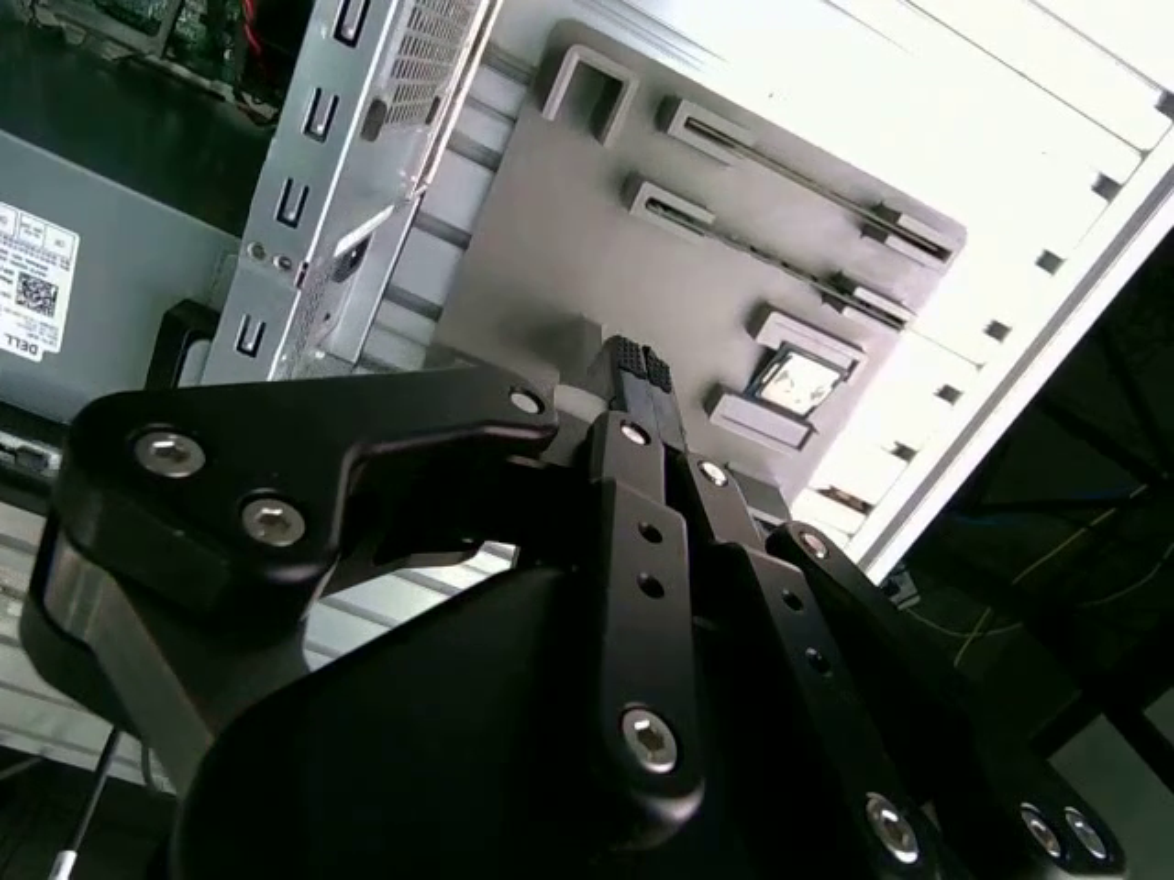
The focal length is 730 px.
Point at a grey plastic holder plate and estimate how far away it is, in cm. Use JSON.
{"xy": [569, 248], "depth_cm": 34.6}
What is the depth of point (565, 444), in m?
0.12
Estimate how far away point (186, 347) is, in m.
0.19
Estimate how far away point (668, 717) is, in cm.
6.8
